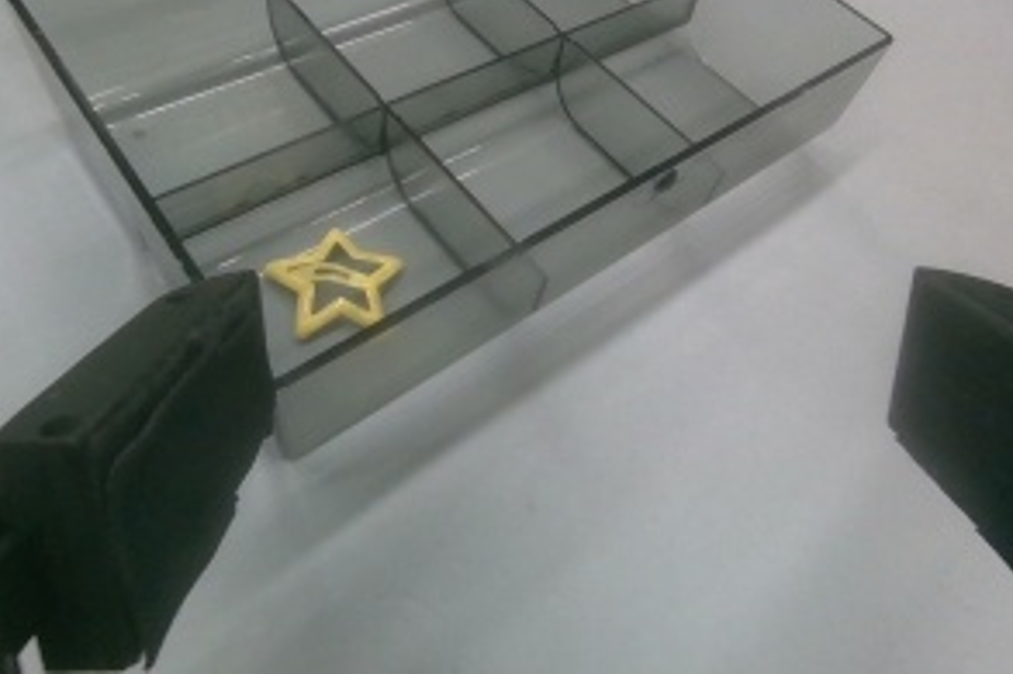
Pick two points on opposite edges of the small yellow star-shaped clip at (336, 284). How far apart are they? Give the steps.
Real span ≈ 2.6 cm
Opposite edges: (295, 305), (394, 256)
Apparent span = √((394 − 295)² + (305 − 256)²) = 110 px
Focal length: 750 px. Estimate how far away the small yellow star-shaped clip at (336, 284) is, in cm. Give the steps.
Distance = focal length × real span / apparent span = 750 × 2.6 / 110 = 17.7 cm
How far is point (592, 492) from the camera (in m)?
0.160
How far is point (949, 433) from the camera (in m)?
0.084
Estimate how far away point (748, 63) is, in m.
0.238
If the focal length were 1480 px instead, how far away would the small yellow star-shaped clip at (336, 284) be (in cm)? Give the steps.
Distance = focal length × real span / apparent span = 1480 × 2.6 / 110 = 35.0 cm
